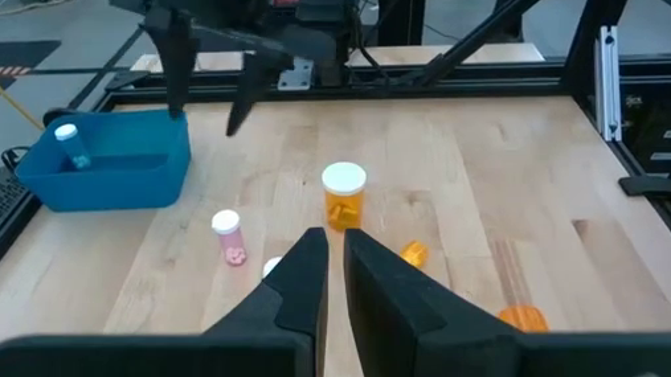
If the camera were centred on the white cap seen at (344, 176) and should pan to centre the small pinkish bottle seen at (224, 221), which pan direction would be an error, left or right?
right

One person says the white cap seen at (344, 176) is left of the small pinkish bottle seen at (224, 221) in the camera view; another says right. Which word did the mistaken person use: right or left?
left

